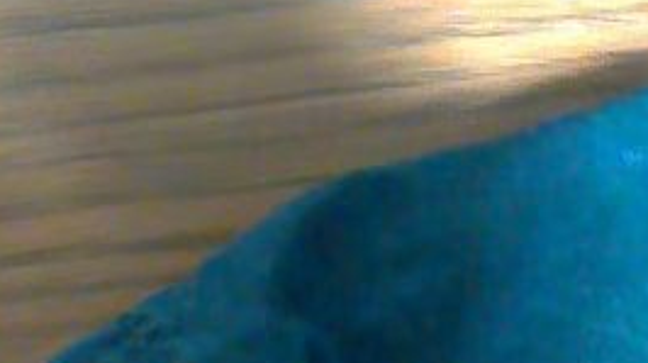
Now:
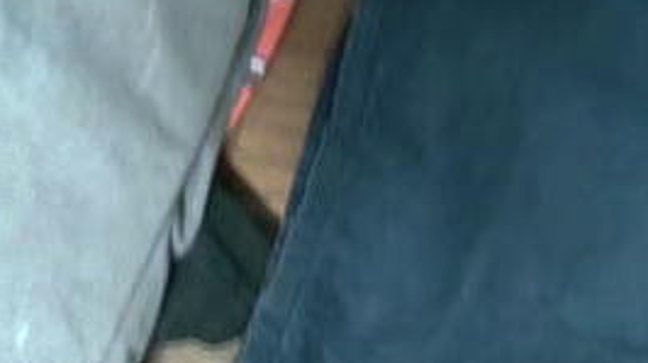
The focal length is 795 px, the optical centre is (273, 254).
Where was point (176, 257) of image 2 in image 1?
out of view
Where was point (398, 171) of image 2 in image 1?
out of view
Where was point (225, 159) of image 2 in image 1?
out of view
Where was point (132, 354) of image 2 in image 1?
out of view
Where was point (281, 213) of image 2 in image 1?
out of view
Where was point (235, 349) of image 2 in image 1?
out of view
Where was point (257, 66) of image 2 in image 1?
out of view
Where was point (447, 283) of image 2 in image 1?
out of view
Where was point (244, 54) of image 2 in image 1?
out of view
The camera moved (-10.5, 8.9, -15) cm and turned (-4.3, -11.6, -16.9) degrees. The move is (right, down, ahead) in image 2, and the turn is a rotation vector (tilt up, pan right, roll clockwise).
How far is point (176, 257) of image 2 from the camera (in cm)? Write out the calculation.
In image 1: out of view, so can't triangulate
Depth ≈ 25.4 cm
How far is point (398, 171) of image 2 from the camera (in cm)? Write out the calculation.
In image 1: out of view, so can't triangulate
Depth ≈ 26.8 cm
